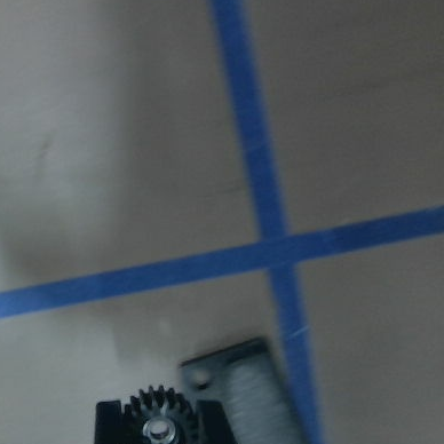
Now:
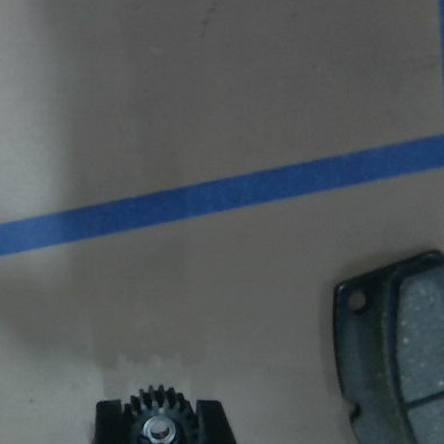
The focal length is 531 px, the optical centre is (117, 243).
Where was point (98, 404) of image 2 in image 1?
on the gripper
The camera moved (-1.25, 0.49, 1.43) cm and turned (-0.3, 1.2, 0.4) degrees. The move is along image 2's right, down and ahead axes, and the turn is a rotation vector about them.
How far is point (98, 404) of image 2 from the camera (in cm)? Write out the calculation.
Same point in image 1: it moves with the camera, so can't triangulate
Depth by eye ≈ 15.5 cm
